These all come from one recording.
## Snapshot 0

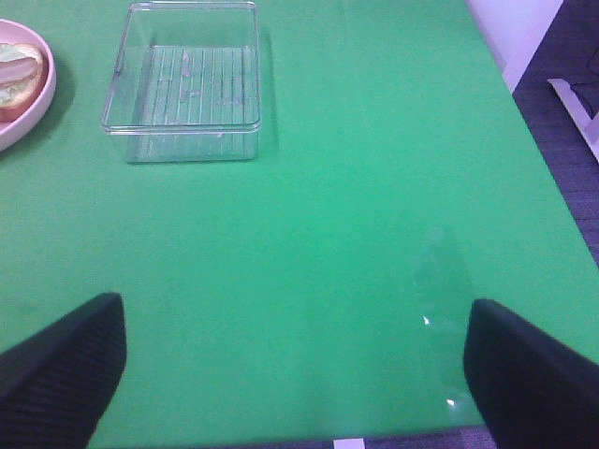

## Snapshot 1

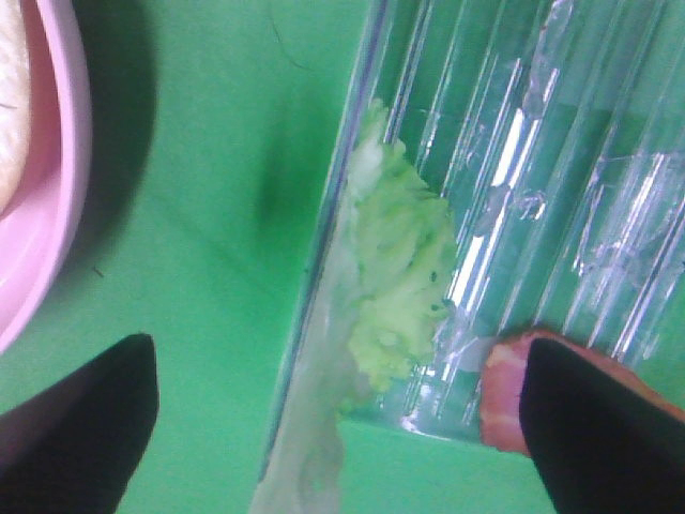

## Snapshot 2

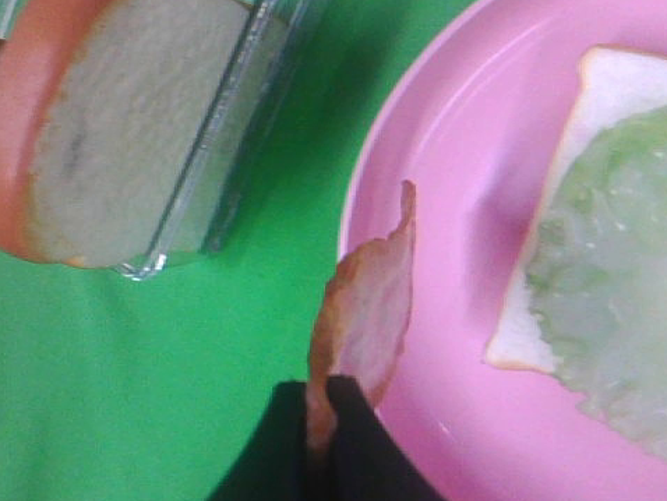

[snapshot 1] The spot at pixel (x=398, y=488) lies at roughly 22 centimetres from the camera.
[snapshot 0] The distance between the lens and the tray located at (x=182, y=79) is 49 centimetres.
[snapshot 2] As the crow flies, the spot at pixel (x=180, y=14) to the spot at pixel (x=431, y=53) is 8 centimetres.
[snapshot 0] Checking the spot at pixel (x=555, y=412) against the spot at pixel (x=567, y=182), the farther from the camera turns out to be the spot at pixel (x=567, y=182).
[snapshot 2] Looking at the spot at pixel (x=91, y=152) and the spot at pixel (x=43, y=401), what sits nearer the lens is the spot at pixel (x=91, y=152).
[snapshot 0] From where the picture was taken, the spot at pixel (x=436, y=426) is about 31 centimetres away.
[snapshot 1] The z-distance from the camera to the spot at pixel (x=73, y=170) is 13 centimetres.
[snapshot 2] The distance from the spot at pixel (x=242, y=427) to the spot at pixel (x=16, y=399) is 14 centimetres.
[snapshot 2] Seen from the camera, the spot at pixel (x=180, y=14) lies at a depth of 22 centimetres.
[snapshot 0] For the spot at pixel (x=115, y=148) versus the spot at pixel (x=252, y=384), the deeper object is the spot at pixel (x=115, y=148).
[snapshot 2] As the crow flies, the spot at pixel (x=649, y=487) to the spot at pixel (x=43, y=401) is 28 centimetres.
